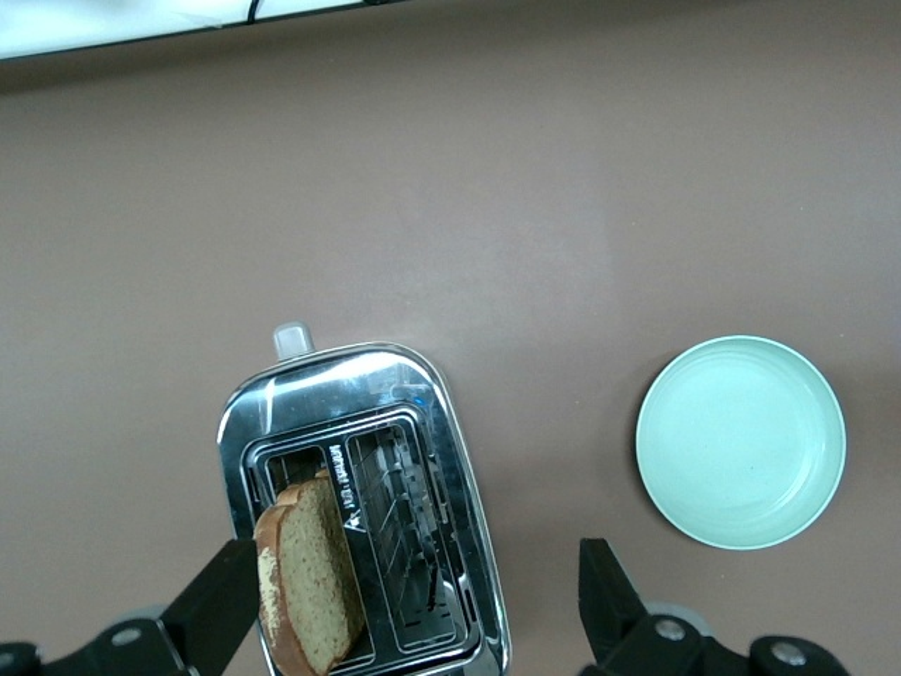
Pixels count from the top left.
(1) How far is the toaster from the end effector fingertips (mm)? Leave out the unit.
Solution: 181
(2) how far is the hand from the slice at the finger tips
Use mm. Leave out the unit.
Solution: 187
